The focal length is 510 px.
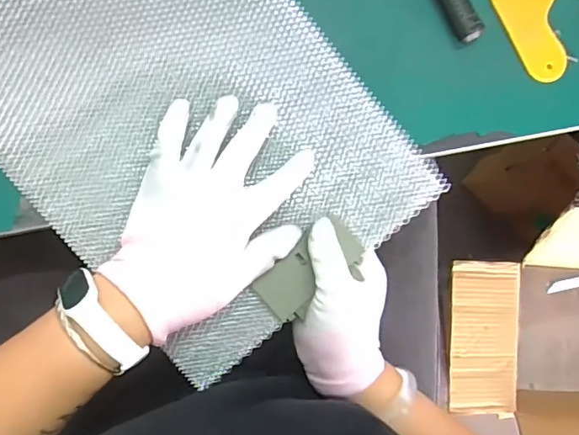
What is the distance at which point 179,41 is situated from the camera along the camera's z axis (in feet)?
1.293

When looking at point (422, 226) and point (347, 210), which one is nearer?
point (347, 210)

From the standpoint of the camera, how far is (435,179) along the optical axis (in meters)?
0.403

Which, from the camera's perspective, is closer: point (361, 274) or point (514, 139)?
point (361, 274)

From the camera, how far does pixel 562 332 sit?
1.030 metres

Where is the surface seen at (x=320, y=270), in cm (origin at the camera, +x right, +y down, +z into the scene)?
(2.2, 3.9, 37.3)

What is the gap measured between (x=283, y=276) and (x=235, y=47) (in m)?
0.182

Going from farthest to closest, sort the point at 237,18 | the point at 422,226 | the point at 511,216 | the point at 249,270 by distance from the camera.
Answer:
1. the point at 511,216
2. the point at 422,226
3. the point at 237,18
4. the point at 249,270

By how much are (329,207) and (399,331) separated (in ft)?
0.744

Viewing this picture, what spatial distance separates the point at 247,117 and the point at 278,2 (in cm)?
9.6

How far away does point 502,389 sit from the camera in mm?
806

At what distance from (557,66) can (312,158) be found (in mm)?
227

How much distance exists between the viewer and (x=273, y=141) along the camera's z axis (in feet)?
1.279

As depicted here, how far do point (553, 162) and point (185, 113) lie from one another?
78.1cm

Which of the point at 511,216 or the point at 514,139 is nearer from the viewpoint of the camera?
the point at 514,139

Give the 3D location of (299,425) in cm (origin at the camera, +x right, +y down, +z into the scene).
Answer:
(0.6, 12.1, 29.2)

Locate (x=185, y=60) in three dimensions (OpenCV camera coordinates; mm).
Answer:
(-81, -122, 395)

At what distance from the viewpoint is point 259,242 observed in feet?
1.201

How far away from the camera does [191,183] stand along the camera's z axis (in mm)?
358

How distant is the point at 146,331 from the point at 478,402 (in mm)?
646

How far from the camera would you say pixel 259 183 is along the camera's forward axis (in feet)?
1.235

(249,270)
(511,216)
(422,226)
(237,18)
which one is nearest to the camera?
(249,270)

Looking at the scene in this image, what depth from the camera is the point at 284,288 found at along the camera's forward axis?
39.0 cm
